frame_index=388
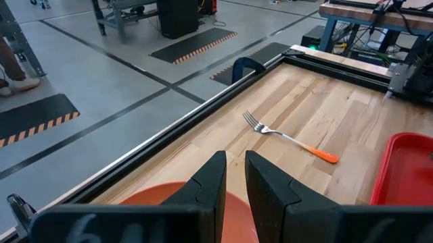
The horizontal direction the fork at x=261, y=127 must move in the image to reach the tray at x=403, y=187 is right.
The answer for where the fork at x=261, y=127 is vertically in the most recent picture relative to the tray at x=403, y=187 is up.
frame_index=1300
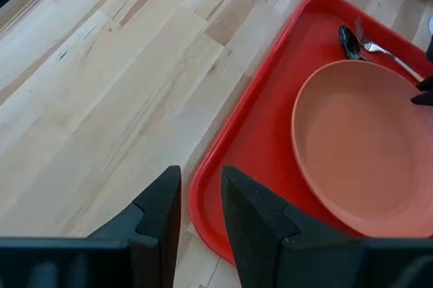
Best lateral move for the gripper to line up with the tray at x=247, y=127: right.
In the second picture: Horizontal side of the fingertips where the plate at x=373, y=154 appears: right
